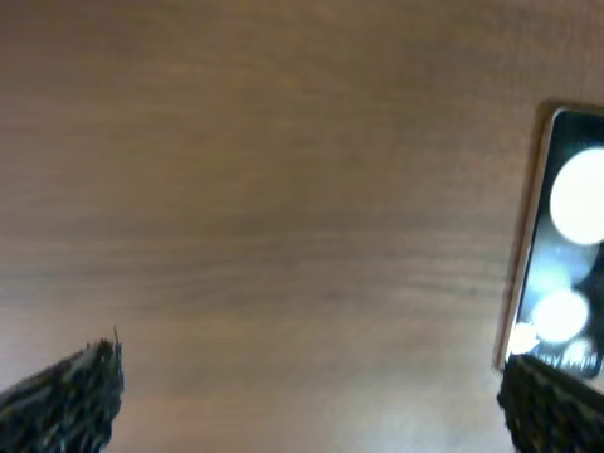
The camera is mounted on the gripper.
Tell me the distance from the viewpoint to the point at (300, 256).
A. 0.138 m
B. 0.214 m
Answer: B
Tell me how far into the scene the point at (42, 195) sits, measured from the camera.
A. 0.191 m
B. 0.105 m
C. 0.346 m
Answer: A
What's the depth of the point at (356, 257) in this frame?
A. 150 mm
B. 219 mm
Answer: B
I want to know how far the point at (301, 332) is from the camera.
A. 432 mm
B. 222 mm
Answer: B
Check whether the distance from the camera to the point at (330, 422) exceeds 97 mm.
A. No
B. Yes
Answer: B
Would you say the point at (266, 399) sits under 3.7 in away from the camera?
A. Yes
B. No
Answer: B
